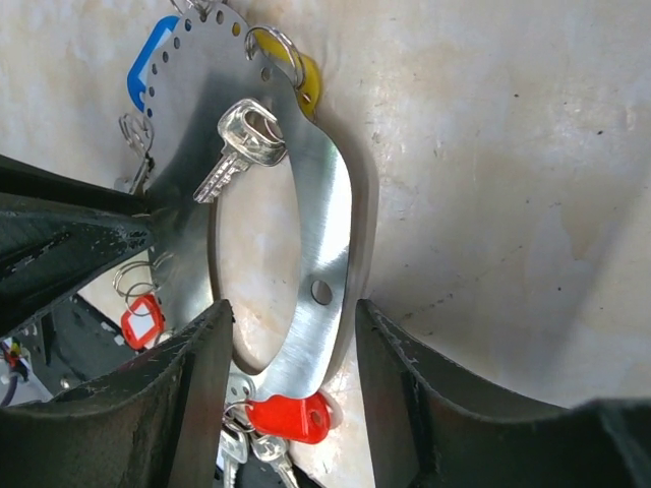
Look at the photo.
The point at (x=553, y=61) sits 102mm from the camera.
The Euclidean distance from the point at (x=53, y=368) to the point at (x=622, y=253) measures 385mm.
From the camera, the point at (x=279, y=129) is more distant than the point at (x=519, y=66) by 40mm.
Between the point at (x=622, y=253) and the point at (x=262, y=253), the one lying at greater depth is the point at (x=262, y=253).
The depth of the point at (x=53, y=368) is 341mm.
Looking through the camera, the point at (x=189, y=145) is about 178mm away.
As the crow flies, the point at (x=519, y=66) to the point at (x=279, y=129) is 74mm.
